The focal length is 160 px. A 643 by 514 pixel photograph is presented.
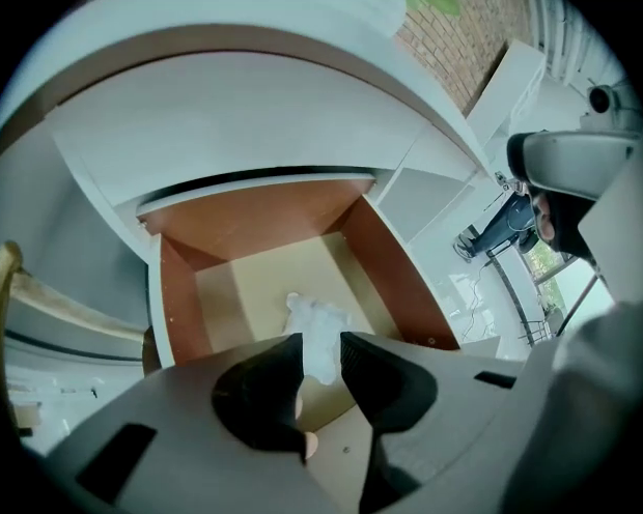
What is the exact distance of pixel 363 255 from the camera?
281 mm

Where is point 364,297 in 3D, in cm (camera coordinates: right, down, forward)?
(7.5, 7.2, 26.4)

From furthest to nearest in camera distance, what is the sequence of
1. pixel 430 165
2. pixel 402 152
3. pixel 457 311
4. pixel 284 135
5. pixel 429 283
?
1. pixel 457 311
2. pixel 430 165
3. pixel 429 283
4. pixel 402 152
5. pixel 284 135

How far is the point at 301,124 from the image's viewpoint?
0.092m

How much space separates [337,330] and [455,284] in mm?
1590

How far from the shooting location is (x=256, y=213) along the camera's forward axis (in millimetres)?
174

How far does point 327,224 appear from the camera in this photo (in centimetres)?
27.5

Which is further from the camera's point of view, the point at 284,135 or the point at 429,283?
the point at 429,283

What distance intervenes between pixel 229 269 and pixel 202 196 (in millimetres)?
131

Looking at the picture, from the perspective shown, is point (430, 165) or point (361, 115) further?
point (430, 165)

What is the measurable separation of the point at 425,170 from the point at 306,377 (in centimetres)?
39.1

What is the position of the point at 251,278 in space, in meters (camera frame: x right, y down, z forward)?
(-0.106, 0.032, 0.225)

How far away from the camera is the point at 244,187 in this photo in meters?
0.136

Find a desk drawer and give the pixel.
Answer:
[262,217]

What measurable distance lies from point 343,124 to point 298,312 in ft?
0.745

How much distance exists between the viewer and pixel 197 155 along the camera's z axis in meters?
0.074

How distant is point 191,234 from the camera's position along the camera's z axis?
14.5 cm

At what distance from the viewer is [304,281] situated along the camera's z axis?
249 mm
